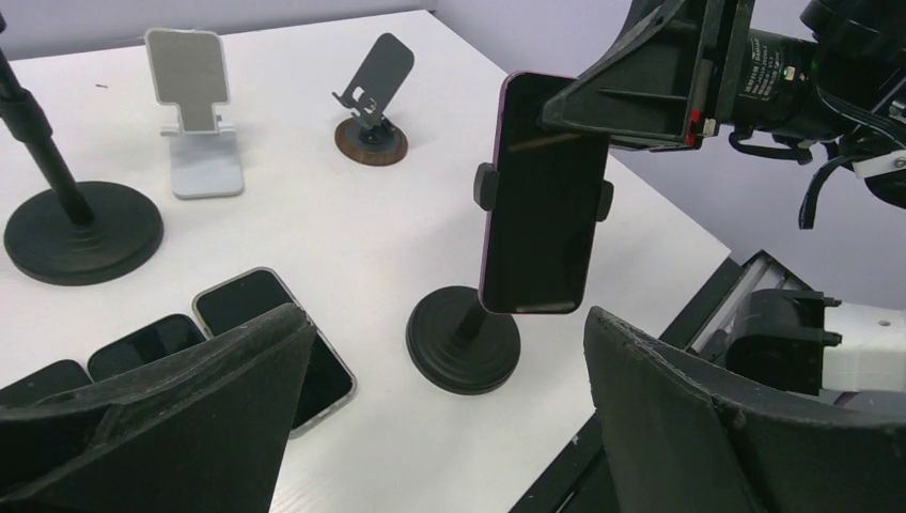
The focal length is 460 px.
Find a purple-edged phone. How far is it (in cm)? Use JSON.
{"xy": [548, 162], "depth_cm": 27.7}
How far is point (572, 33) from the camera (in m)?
0.75
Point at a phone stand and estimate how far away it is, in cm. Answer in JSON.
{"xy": [369, 139], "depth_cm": 58.7}
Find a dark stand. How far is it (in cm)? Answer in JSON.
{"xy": [77, 245], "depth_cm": 38.8}
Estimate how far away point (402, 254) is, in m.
0.50
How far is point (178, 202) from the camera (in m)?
0.46
